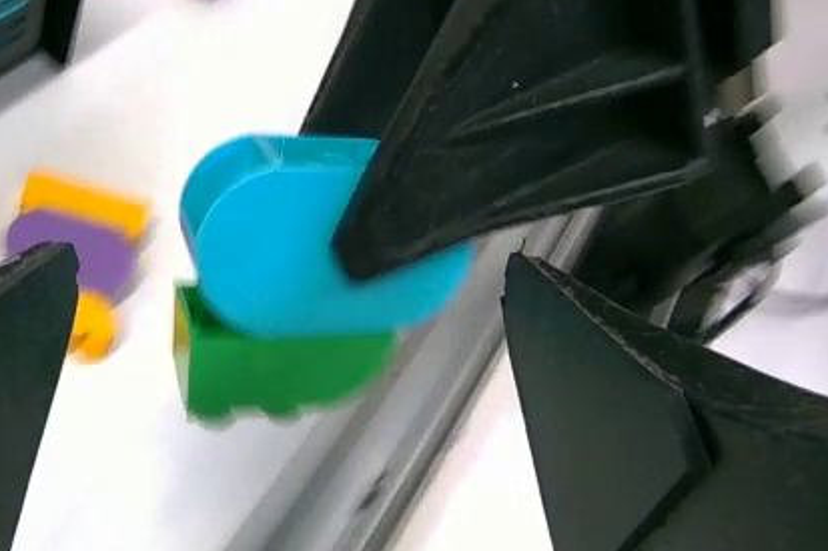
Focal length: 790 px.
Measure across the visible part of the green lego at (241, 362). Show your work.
Actual span ≈ 4.7 cm
Opposite edges: (175, 347), (358, 390)
Span in the image = sqrt((358 - 175)^2 + (390 - 347)^2) = 188 px
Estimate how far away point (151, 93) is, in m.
0.492
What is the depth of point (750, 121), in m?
0.454
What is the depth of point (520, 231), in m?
0.571
